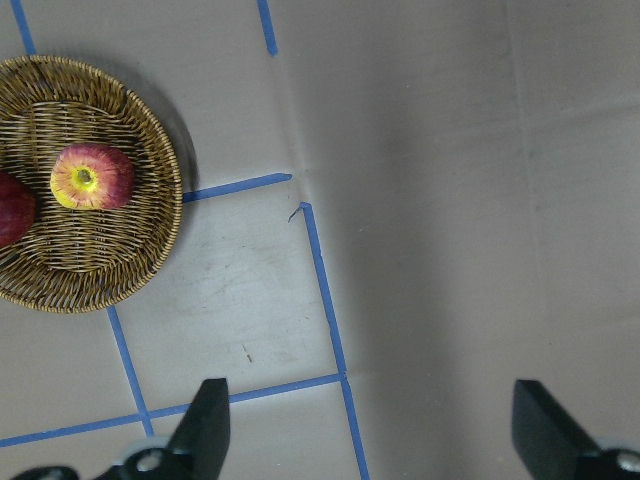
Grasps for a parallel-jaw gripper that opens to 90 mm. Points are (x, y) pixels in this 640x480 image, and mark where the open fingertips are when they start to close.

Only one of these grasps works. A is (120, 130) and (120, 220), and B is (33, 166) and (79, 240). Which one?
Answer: A

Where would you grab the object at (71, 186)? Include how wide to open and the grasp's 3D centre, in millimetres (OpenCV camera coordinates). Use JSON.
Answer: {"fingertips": [[89, 133], [104, 217]], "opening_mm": 80, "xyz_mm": [-218, -61, 444]}

